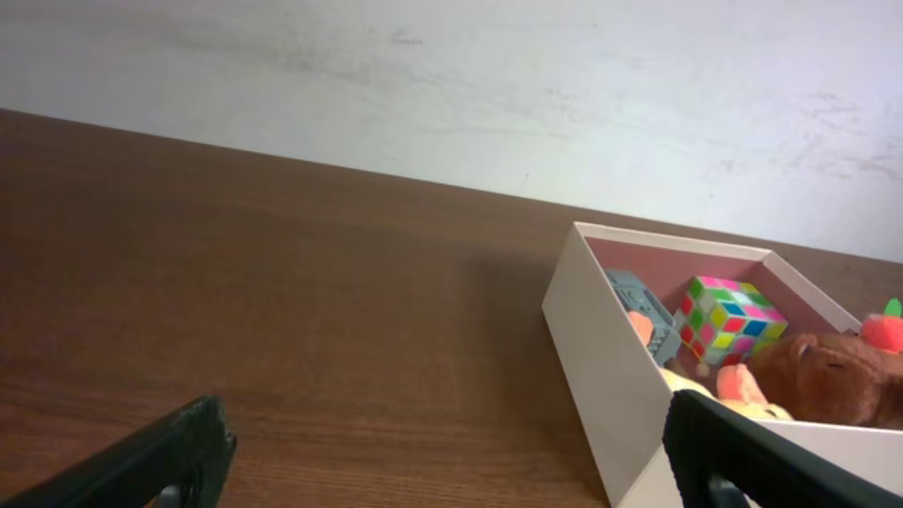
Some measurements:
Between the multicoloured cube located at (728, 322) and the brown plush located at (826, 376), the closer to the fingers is the brown plush.
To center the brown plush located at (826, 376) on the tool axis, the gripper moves 22.2 cm right and 11.0 cm down.
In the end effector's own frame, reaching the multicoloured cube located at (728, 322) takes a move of 22.6 cm right, 14.1 cm down and 24.1 cm forward.
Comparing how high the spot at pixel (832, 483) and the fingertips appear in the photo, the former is lower.
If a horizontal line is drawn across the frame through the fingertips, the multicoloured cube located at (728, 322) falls above it.
